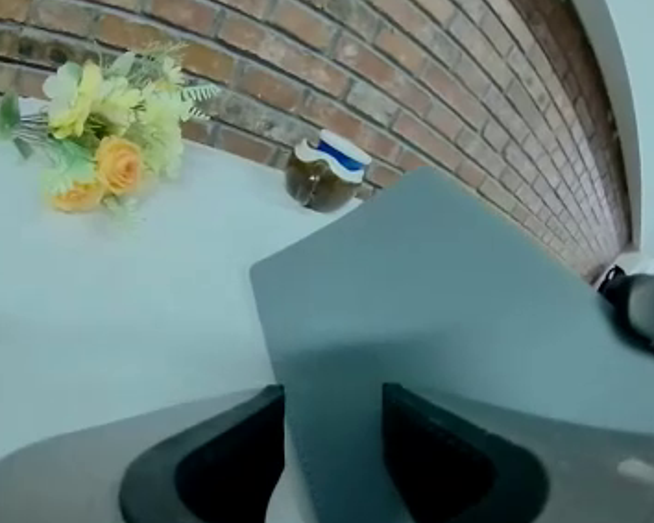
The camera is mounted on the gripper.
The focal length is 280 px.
Operator: What's the camera's distance to point (117, 185) (millimeters)?
Robot: about 167 mm
Operator: What's the camera's distance to point (113, 331) (millimeters)?
Robot: about 116 mm
Operator: What's the camera's distance to point (423, 143) (millimeters)?
Robot: about 583 mm
Operator: What's the camera's distance to point (148, 385) (millimeters)?
Robot: about 108 mm
Operator: What's the camera's distance to point (170, 300) (millimeters)?
Robot: about 148 mm
Operator: What's the camera's distance to point (98, 411) (millimeters)?
Robot: about 87 mm
